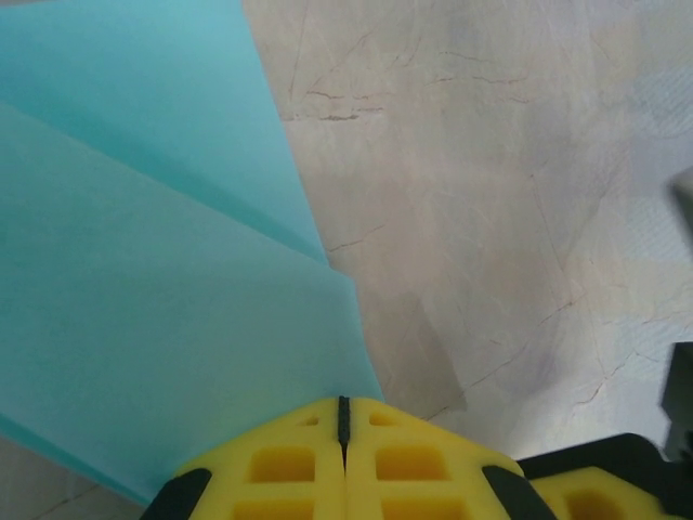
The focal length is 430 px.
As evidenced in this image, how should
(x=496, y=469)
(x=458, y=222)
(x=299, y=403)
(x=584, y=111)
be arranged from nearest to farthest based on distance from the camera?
(x=496, y=469) < (x=299, y=403) < (x=458, y=222) < (x=584, y=111)

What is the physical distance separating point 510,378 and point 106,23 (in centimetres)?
14.3

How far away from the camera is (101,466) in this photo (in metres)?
0.066

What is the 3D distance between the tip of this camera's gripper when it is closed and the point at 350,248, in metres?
0.038

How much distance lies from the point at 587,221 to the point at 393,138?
112 mm

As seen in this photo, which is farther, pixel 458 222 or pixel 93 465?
pixel 458 222

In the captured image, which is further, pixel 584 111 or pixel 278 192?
pixel 584 111

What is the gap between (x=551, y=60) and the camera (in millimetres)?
143

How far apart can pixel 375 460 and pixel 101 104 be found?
68 millimetres

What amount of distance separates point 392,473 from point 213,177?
59 mm

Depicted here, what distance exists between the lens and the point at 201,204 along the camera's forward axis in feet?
0.234

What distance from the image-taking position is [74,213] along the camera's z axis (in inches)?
2.34

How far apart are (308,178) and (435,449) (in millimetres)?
55

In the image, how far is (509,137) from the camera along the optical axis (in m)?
0.131

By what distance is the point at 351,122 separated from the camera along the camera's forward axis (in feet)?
0.303

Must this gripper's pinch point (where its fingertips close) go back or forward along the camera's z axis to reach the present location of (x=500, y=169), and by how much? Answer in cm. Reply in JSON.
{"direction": "forward", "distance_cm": 3.6}

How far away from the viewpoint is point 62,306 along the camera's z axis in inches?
2.35

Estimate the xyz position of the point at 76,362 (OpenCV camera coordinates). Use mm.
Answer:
(-39, 15, 62)

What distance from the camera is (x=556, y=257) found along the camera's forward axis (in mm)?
156

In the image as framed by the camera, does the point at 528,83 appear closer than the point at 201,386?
No

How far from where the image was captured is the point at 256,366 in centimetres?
7.9

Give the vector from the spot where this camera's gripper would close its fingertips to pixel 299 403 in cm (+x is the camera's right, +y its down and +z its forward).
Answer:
(-0.9, -0.6, -0.6)

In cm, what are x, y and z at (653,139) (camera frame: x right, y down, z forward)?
(15.6, -6.1, 21.0)

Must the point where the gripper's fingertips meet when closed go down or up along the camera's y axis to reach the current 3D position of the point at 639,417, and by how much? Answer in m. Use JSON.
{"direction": "down", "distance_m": 0.050}

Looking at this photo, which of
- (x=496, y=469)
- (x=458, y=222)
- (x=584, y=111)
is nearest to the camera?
(x=496, y=469)

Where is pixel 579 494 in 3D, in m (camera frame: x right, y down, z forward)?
(0.051, 0.050, 0.090)

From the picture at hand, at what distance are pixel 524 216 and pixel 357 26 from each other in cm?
8.3
